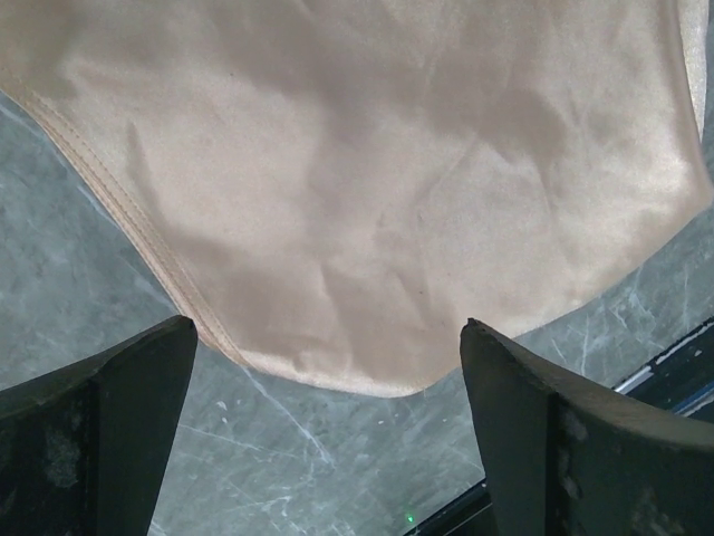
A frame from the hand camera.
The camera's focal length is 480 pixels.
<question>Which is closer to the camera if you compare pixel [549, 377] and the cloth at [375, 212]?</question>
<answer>Pixel [549, 377]</answer>
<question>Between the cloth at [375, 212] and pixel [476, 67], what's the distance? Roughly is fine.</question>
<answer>3 inches</answer>
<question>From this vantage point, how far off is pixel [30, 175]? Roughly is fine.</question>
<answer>8 inches</answer>
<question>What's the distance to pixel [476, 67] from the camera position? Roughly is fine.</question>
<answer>8 inches</answer>
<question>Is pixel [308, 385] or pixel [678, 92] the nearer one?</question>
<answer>Pixel [678, 92]</answer>
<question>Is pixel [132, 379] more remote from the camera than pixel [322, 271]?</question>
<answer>No</answer>
